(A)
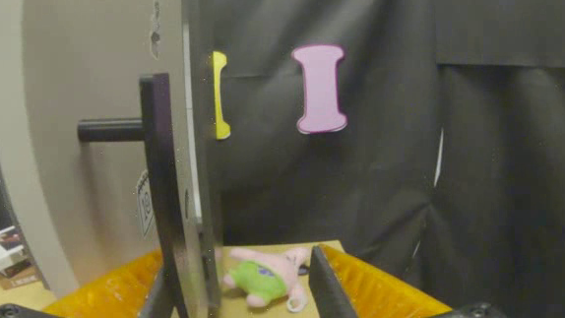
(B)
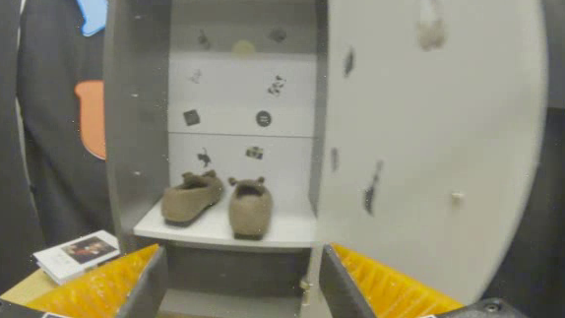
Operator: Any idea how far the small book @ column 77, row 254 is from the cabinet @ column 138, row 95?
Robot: 22.7 inches
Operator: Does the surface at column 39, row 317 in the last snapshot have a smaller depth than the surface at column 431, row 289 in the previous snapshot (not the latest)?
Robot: yes
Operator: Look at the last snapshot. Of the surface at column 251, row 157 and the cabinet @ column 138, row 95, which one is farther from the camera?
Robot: the surface at column 251, row 157
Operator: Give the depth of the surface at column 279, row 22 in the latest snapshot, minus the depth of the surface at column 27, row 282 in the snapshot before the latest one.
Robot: 15.9 inches
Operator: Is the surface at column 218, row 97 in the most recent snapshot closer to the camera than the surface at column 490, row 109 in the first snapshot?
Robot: yes
